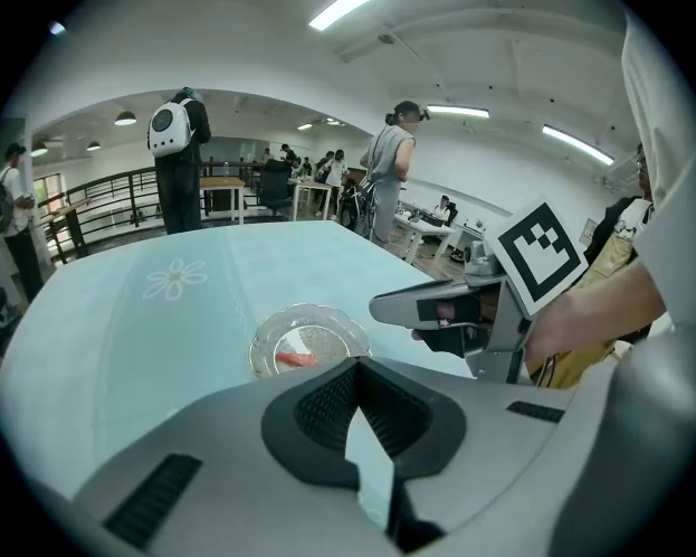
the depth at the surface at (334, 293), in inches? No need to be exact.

14 in

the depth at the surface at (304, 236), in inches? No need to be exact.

22 in

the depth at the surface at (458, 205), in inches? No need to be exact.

130 in

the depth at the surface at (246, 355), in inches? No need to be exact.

8 in

